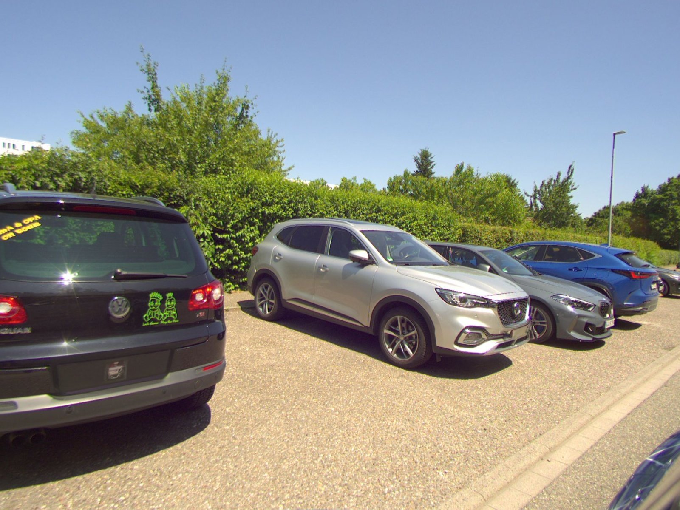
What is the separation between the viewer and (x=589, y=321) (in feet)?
21.1

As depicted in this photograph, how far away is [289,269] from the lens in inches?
251

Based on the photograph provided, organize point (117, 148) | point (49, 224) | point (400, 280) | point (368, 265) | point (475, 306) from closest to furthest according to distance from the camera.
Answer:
point (49, 224) < point (475, 306) < point (400, 280) < point (368, 265) < point (117, 148)

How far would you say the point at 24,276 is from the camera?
2.14 meters

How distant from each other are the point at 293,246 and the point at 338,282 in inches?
49.6

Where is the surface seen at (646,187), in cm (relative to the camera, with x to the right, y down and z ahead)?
(5296, -1123, 7547)

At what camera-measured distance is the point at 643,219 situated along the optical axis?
250ft

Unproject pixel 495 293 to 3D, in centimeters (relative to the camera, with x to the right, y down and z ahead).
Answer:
(166, 40, 460)

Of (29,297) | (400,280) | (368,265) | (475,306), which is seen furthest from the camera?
(368,265)

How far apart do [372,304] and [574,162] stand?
93.1 feet

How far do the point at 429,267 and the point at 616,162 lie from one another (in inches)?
1062

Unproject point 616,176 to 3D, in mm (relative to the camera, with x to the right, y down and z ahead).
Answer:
(16755, -4618, 26428)

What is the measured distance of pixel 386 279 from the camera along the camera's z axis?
5.08m

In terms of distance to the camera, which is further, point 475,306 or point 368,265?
point 368,265

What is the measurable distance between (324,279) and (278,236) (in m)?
1.47

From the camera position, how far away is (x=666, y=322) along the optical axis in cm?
962

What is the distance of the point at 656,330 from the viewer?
865 cm

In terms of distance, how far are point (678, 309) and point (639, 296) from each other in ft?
16.6

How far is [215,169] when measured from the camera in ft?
34.2

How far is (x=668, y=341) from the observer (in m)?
7.59

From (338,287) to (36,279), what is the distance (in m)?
3.84

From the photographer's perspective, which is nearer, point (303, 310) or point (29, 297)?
point (29, 297)

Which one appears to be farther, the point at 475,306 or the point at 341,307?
the point at 341,307
